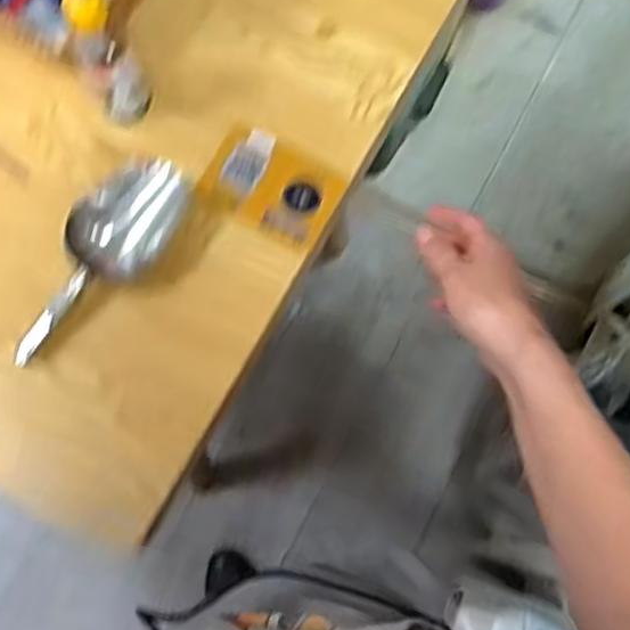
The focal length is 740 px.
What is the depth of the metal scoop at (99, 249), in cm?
66.1
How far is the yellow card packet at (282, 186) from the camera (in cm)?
69.7
